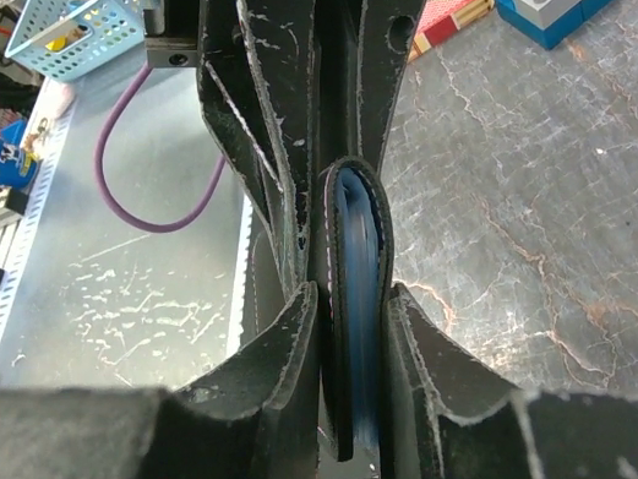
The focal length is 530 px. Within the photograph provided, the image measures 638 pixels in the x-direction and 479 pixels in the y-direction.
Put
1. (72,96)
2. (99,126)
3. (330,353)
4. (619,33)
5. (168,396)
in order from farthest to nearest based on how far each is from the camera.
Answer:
(72,96) > (99,126) > (619,33) > (330,353) > (168,396)

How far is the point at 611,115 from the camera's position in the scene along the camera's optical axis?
32.8cm

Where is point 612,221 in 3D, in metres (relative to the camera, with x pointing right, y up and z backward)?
(0.175, 0.011, -0.301)

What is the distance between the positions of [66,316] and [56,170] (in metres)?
0.25

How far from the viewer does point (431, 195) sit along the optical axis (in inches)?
15.01

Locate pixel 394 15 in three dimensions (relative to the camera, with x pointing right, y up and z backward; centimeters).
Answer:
(1.9, 5.6, -13.0)

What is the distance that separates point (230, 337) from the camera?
1.400 ft

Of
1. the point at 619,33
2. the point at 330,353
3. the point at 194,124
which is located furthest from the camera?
the point at 194,124

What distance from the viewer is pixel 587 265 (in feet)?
0.98

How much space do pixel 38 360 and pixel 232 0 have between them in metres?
0.53

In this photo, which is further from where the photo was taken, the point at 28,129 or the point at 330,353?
the point at 28,129

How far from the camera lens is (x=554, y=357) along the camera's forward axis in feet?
0.95

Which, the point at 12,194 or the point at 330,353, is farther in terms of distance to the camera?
the point at 12,194

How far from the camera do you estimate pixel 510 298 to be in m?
0.32

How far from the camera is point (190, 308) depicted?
1.536ft

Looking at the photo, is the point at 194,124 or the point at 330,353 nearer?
the point at 330,353

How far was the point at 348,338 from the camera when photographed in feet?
0.41

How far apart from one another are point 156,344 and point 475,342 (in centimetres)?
28.5

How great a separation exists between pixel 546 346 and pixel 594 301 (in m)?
0.04

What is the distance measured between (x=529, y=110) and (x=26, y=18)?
754mm

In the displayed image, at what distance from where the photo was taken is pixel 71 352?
53.6cm

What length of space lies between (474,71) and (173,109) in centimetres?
36.6

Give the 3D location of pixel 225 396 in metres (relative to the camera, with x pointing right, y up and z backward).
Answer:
(-0.013, -0.022, -0.075)
